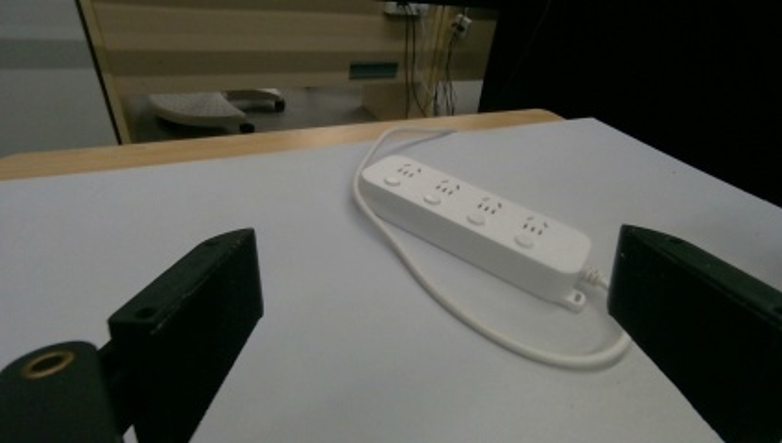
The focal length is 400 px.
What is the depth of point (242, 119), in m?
1.761
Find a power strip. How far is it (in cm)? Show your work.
Position in the image: (511, 240)
Opposite edges: (361, 174), (579, 273)
Size in pixels = √((579 − 361)² + (273 − 174)²) = 239 px
Actual size ≈ 19.6 cm
Distance from the camera = focal length × actual size / size in pixels = 400 × 19.6 / 239 = 32.8 cm
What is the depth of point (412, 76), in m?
1.636
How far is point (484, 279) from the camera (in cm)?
31.7
